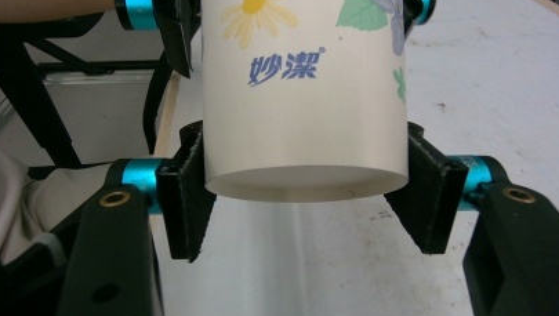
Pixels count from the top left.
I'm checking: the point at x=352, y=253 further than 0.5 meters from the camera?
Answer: No.
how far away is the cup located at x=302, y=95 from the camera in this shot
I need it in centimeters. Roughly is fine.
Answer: The cup located at x=302, y=95 has a depth from the camera of 7 centimeters.
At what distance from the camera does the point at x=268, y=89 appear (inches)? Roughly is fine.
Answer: The range from the camera to the point at x=268, y=89 is 3 inches.
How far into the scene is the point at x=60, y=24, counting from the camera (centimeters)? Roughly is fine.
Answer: From the viewpoint of this photo, the point at x=60, y=24 is 34 centimeters away.
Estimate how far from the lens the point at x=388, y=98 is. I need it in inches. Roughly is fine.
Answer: The distance from the camera to the point at x=388, y=98 is 3 inches.
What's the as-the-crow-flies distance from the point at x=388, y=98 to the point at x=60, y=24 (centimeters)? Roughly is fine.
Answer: distance from the point at x=388, y=98 to the point at x=60, y=24 is roughly 42 centimeters
